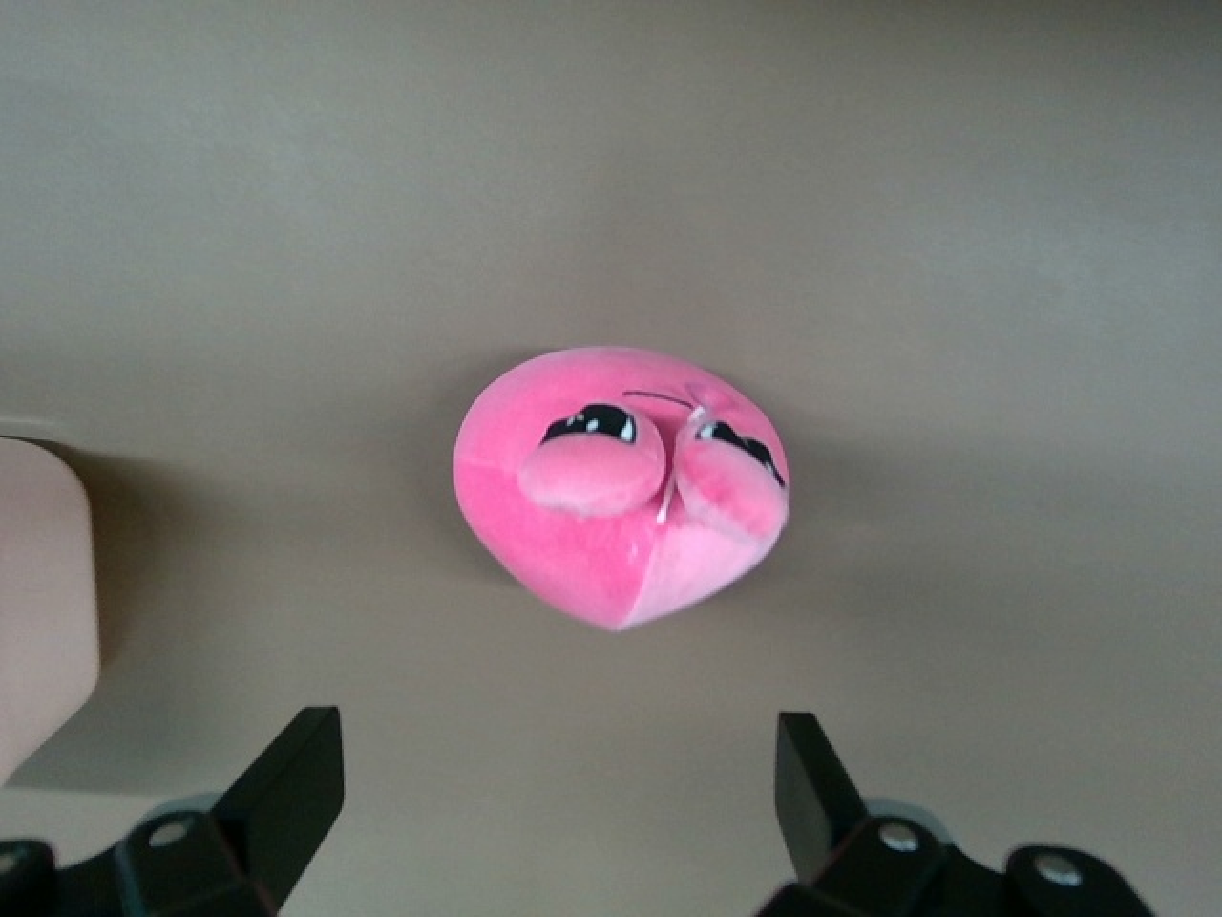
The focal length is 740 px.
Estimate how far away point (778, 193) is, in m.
0.439
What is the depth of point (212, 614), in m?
0.495
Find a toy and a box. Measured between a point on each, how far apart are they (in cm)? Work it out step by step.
Toy: pixel (621, 488), depth ≈ 28.1 cm
Box: pixel (39, 593), depth ≈ 41.4 cm
Gap in the image plane ≈ 33.5 cm
Depth gap = 41.4 - 28.1 = 13.3 cm
Distance = √(gap in the image plane² + depth gap²) = √(33.5² + 13.3²) = 36.0 cm
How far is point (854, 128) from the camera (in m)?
0.432
